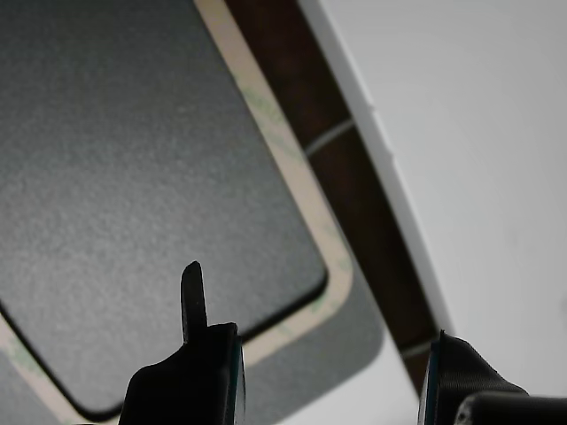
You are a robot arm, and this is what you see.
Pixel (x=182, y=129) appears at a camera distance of twenty-four centimetres.
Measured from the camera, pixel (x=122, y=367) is twenty-six centimetres away.
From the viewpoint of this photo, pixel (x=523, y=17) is thirty centimetres away.
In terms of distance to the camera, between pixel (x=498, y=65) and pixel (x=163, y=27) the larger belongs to pixel (x=498, y=65).
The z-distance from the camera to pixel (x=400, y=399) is thirty-three centimetres.
